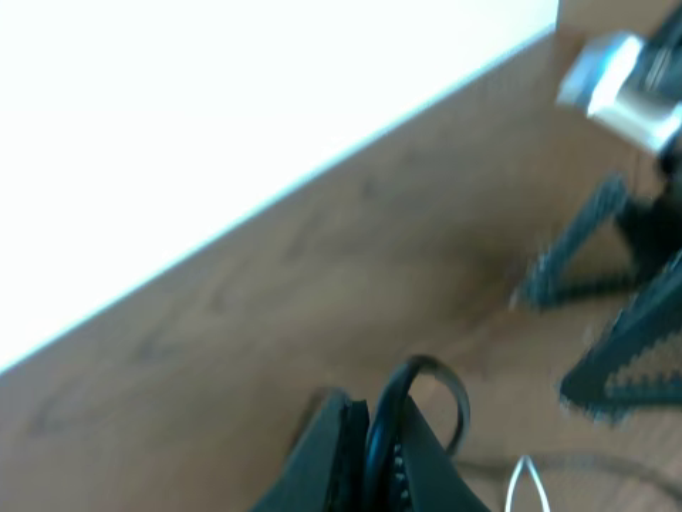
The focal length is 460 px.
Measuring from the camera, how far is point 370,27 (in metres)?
0.596

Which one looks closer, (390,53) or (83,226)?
(83,226)

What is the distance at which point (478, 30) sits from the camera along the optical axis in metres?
0.722

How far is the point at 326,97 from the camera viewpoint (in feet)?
2.000

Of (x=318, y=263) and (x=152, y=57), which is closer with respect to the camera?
(x=152, y=57)

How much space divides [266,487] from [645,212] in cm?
34.7

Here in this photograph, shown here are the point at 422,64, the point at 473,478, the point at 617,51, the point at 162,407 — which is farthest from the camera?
the point at 422,64

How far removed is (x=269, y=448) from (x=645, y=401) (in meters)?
0.327

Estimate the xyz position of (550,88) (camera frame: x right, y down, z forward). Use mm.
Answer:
(334, -266, 712)

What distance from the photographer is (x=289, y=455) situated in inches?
15.81

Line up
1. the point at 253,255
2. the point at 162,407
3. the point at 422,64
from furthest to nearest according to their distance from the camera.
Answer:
the point at 422,64, the point at 253,255, the point at 162,407

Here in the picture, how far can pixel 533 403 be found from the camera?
15.38 inches

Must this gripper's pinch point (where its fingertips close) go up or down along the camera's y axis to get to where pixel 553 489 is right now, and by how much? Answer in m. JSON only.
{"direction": "down", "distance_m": 0.147}

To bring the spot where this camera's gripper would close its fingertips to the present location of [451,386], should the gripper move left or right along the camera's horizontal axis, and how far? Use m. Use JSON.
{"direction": "right", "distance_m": 0.093}

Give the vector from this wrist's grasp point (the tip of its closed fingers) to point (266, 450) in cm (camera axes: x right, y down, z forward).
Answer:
(-7.0, 13.7, 31.4)

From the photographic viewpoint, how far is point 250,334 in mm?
496

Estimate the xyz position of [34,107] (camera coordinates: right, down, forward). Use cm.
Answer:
(-27.1, -13.2, 42.3)

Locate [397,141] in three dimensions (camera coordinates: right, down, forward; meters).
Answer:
(0.084, -0.170, 0.684)

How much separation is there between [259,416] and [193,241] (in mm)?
259

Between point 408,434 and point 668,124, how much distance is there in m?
0.151

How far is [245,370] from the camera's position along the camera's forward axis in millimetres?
467

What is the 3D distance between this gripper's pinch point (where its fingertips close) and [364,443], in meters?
0.016

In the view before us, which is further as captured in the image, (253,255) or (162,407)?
(253,255)

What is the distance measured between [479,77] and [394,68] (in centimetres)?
19.6

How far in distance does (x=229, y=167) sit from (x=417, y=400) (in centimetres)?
35.3

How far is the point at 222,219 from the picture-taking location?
1.993ft

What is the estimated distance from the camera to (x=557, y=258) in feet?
0.751
